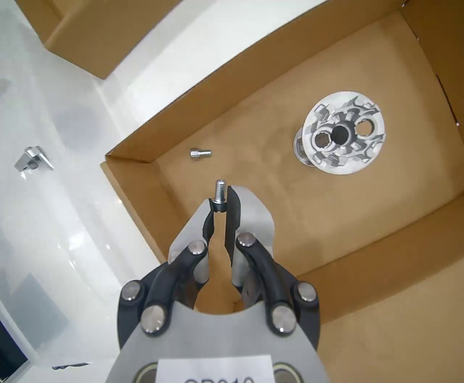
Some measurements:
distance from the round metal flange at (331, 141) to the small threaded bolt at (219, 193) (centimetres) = 9.1
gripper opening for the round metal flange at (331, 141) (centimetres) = 5.9
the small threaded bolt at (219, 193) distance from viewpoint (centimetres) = 12.4
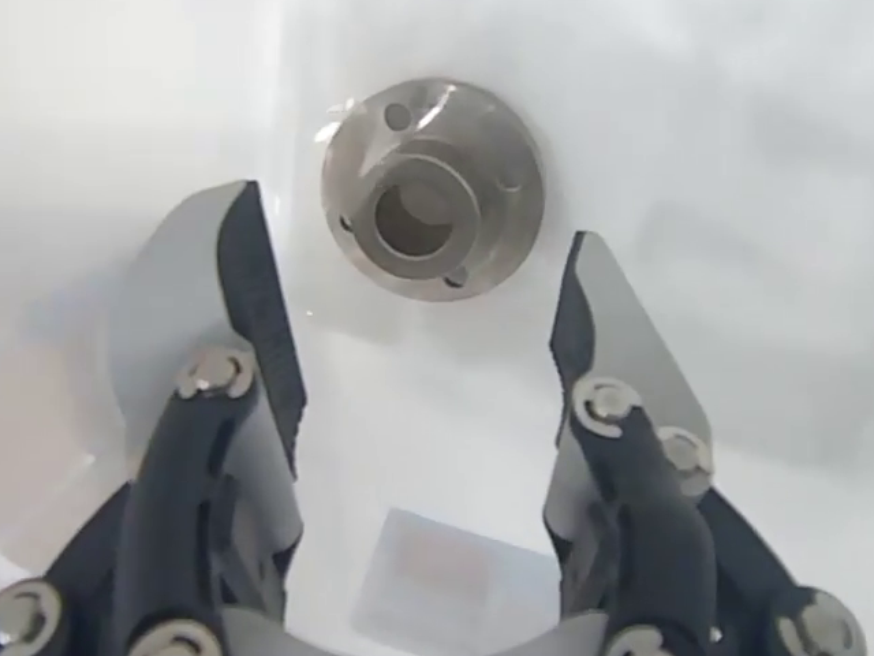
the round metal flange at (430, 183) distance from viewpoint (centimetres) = 14.3
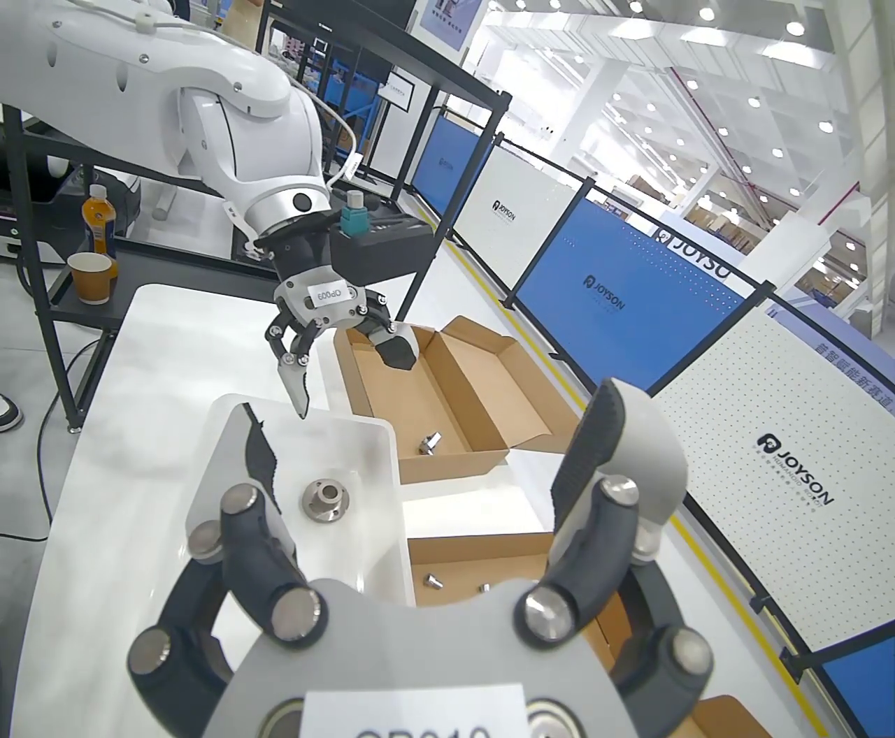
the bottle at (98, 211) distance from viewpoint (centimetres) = 70.2
